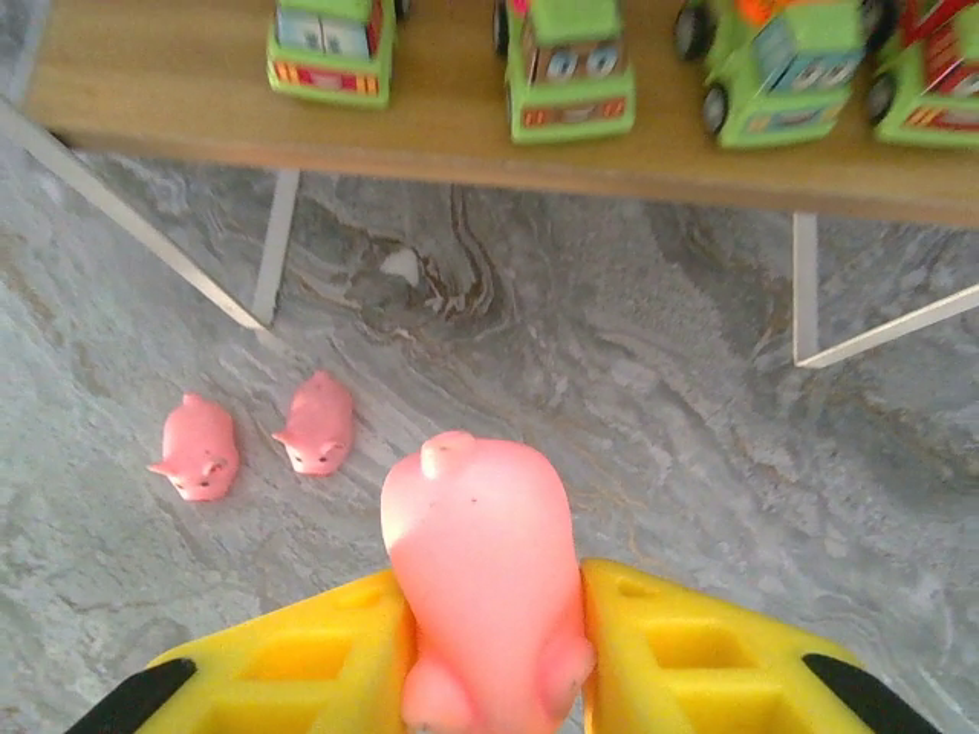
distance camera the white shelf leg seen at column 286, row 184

approximately 0.325 meters

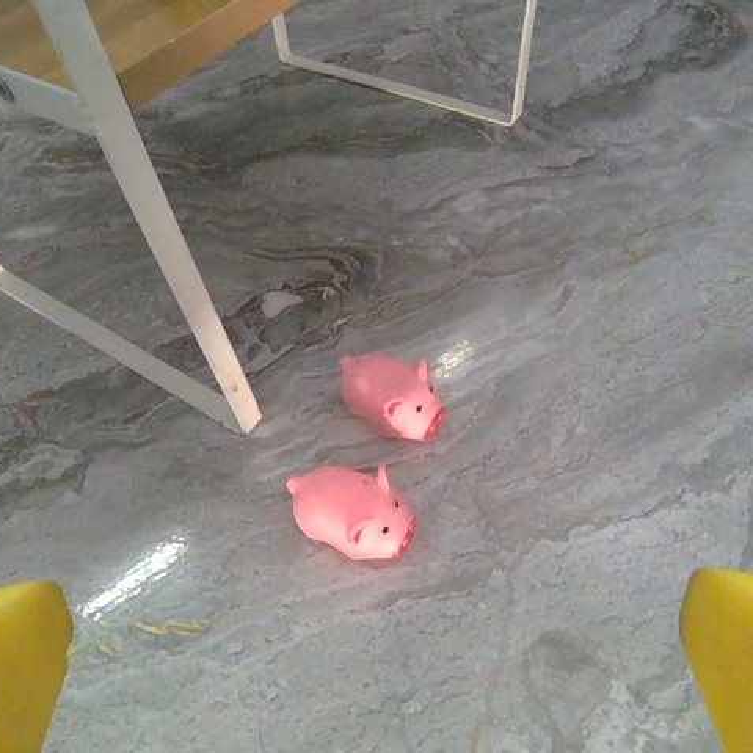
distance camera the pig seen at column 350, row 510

approximately 0.228 meters

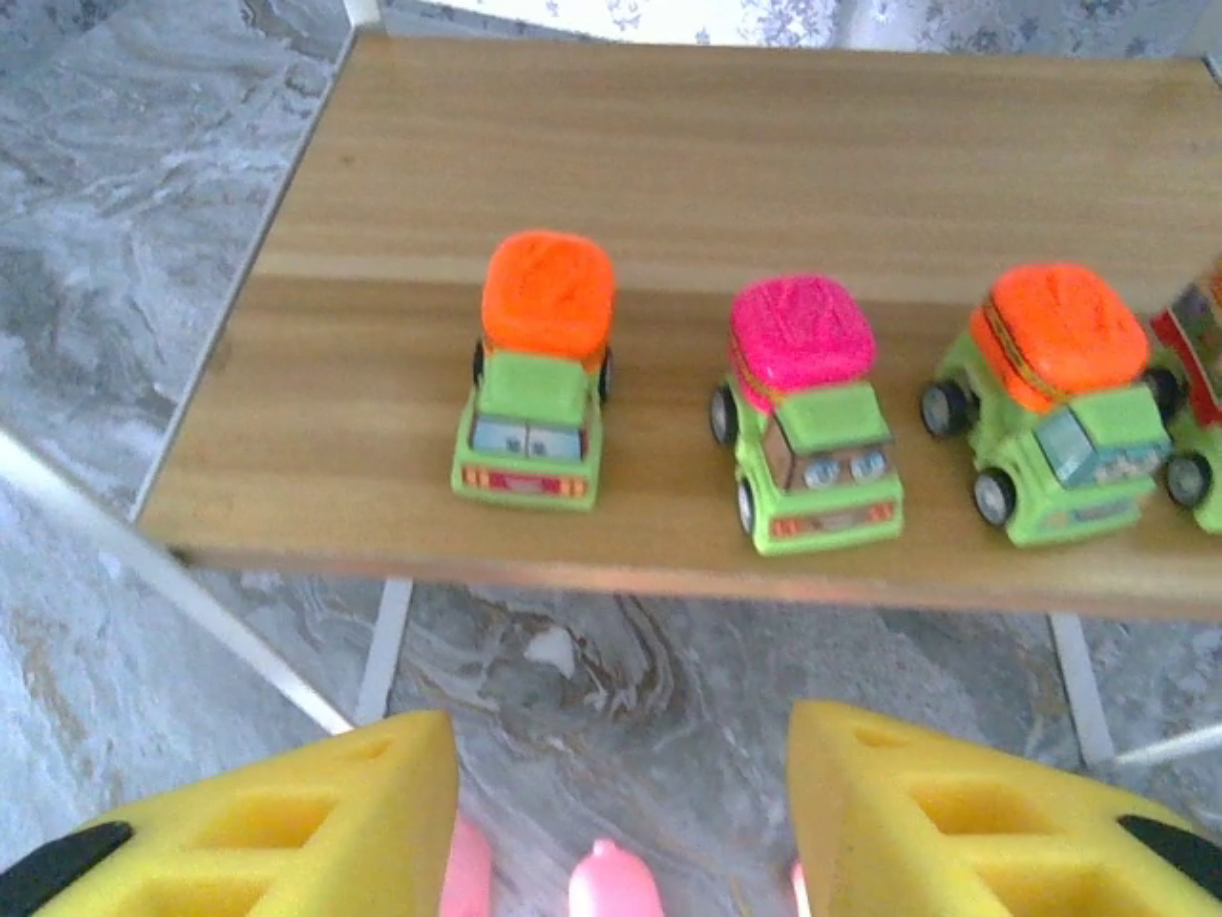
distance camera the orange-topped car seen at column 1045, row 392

approximately 0.141 meters

